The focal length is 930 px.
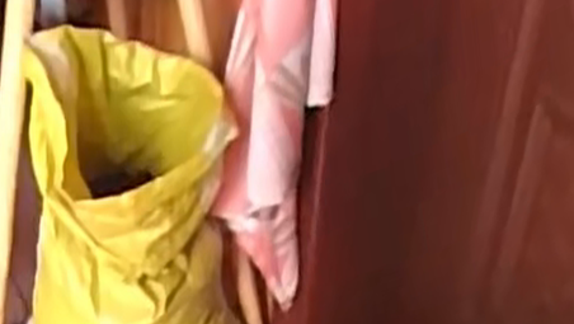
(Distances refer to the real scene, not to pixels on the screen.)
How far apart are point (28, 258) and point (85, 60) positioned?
423mm

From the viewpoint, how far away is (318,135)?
1356 millimetres

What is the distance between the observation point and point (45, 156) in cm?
123.7

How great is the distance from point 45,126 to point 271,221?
41.4 cm

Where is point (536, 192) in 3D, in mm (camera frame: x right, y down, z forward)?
(339, 41, 1255)

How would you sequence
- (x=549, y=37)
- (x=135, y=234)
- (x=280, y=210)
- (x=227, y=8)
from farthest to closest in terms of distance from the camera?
1. (x=227, y=8)
2. (x=280, y=210)
3. (x=135, y=234)
4. (x=549, y=37)

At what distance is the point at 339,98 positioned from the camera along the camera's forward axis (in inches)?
52.00

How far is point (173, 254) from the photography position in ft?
4.465

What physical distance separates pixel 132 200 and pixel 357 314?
527 millimetres

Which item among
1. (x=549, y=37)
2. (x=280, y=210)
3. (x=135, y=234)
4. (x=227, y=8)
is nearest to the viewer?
(x=549, y=37)

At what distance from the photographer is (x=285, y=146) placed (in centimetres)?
134.7

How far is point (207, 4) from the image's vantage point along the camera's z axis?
5.175 ft

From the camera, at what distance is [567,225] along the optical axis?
4.013 feet

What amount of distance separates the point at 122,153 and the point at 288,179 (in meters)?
0.366

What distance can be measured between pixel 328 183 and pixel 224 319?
1.021 ft

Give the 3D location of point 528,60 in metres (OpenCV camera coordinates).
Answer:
(0.316, -0.133, 1.214)

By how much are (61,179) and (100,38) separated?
9.18 inches

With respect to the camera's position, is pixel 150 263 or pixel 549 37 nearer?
pixel 549 37

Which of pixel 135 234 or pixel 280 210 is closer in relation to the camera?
pixel 135 234

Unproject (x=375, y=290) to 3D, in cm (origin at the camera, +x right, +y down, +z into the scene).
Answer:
(14.6, 21.2, 153.5)

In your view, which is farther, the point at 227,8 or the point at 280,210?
the point at 227,8

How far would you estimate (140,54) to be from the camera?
1350mm

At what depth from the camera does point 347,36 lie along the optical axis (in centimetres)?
129.7
